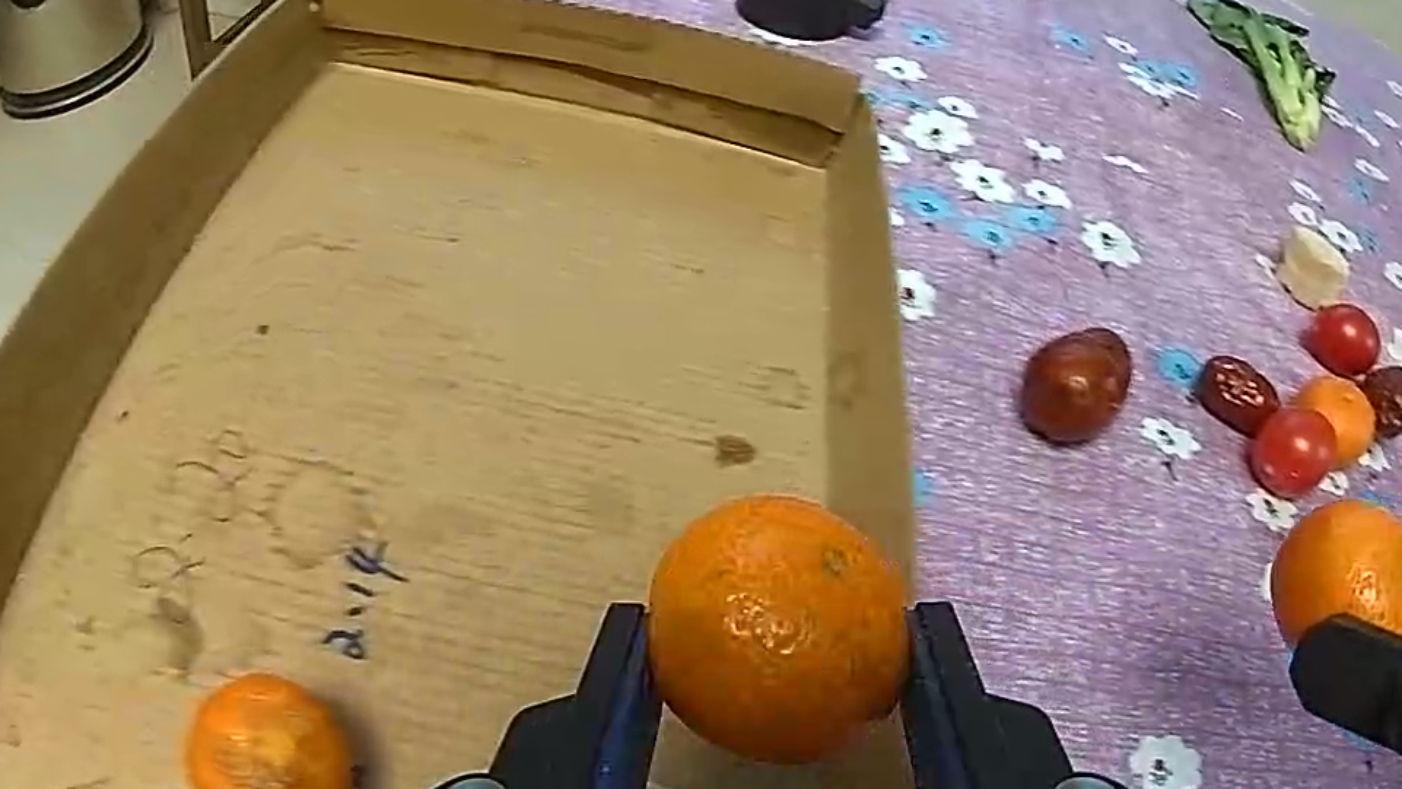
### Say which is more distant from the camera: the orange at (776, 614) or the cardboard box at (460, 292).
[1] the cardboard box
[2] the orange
1

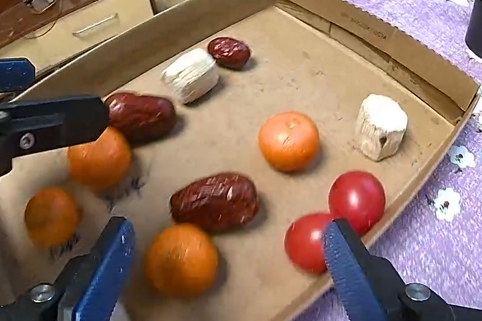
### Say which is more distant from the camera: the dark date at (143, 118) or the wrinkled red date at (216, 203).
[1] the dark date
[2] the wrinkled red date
1

